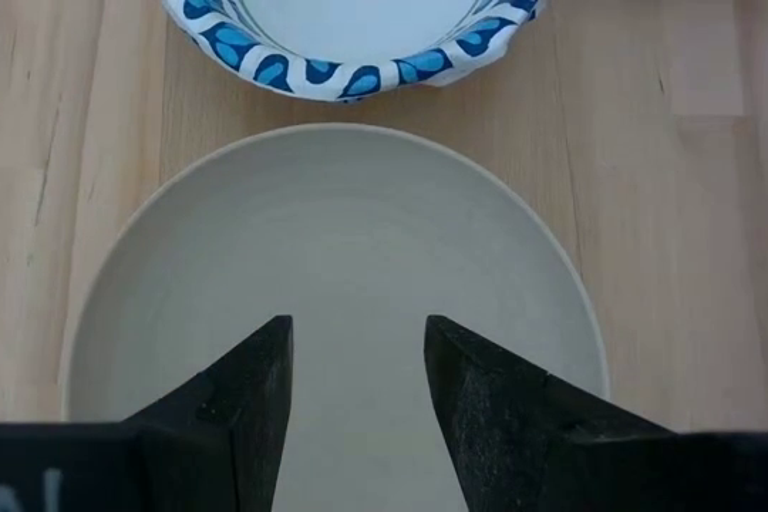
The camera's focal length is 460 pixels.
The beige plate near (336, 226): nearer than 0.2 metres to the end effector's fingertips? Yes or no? Yes.
